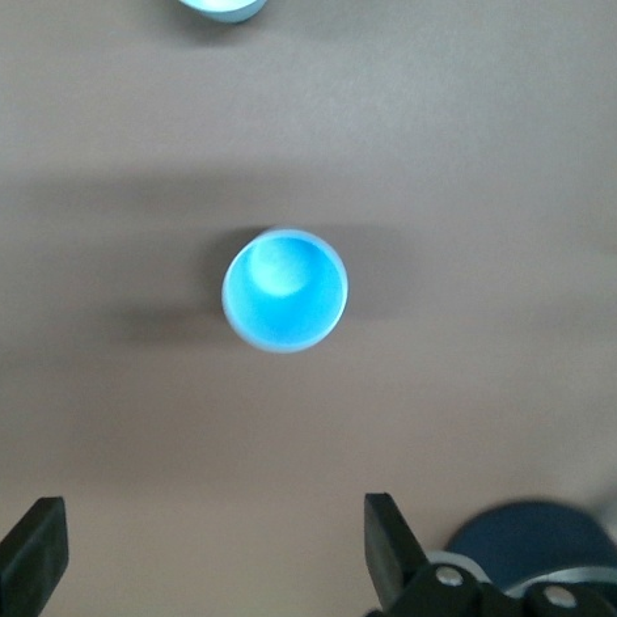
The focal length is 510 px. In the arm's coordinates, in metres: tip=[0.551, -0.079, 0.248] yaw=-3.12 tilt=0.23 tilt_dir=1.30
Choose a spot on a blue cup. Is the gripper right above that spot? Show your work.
Blue cup: at (287, 287)
Where the gripper would land: (253, 297)
Error right in the picture ≈ 0.025 m
Error up in the picture ≈ 0.003 m
Picture right, in the arm's axes = (cos(yaw), sin(yaw)) = (cos(-3.12), sin(-3.12)) = (-1.000, -0.022)
Picture up, in the arm's axes = (-sin(yaw), cos(yaw)) = (0.022, -1.000)
Move = error right × picture right + error up × picture up = 0.025 × (-1.000, -0.022) + 0.003 × (0.022, -1.000) = (-0.025, -0.004) m
Target = tip + move = (0.551, -0.079) + (-0.025, -0.004) = (0.526, -0.083) m
Length of the move = √((-0.025)² + (-0.004)²) = 0.025 m
Lined up (within 0.02 m)? 0.025 ≥ 0.02, so no
